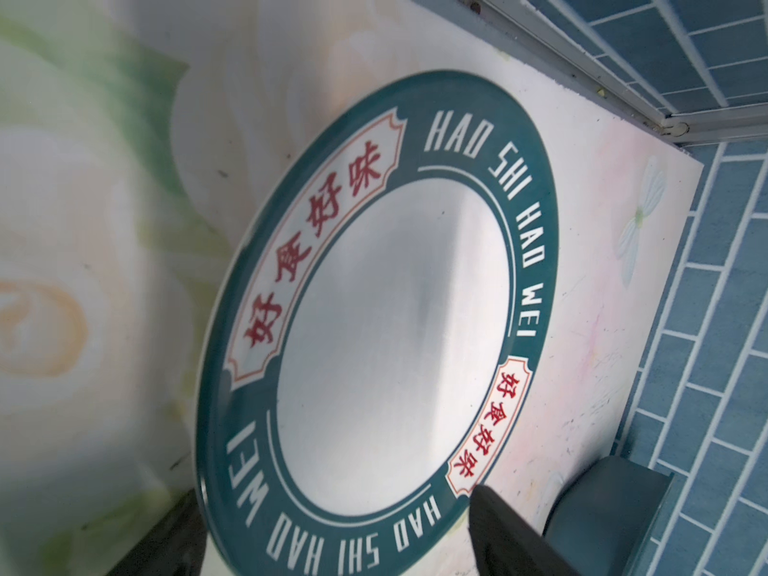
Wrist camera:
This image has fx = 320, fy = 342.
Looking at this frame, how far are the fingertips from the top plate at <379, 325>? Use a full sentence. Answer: The top plate at <379, 325> lies roughly 5.7 cm from the fingertips.
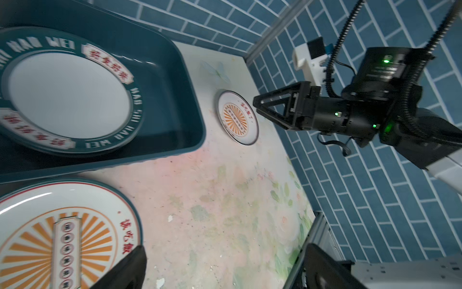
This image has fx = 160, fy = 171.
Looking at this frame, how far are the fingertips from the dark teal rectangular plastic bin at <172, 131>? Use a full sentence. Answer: The dark teal rectangular plastic bin at <172, 131> lies roughly 31.1 cm from the fingertips.
